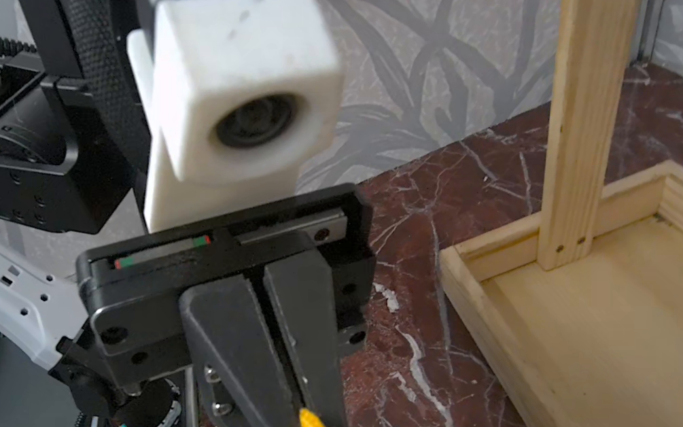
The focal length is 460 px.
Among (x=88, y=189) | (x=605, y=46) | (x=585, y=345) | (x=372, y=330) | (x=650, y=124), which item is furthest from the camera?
(x=650, y=124)

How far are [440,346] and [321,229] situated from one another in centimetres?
32.2

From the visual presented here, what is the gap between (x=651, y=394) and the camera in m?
0.371

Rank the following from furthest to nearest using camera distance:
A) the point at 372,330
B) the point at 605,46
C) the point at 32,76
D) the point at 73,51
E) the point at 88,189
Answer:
1. the point at 372,330
2. the point at 605,46
3. the point at 32,76
4. the point at 88,189
5. the point at 73,51

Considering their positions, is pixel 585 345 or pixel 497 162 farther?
pixel 497 162

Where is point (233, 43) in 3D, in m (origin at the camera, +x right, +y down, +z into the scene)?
(-0.020, -0.028, 0.087)

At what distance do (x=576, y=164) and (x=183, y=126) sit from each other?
39.5 cm

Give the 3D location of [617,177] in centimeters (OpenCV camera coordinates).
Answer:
(30.8, -3.2, 56.8)

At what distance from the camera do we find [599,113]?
1.296 feet

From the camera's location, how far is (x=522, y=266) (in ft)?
1.621

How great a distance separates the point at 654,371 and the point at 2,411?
69.8 centimetres

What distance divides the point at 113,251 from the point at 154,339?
2.9cm

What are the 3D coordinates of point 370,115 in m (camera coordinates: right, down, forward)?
(0.036, -0.130, 0.714)

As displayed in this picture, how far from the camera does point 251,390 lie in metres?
0.120

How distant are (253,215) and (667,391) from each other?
1.235ft

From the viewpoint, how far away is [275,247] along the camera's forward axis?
149mm

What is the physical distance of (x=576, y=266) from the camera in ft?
1.573

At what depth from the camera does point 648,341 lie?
0.405 meters

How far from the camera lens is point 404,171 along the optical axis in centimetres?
67.7

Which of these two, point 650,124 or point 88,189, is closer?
point 88,189

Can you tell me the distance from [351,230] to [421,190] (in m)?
0.467

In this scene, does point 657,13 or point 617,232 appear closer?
point 617,232

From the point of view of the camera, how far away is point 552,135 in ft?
1.342
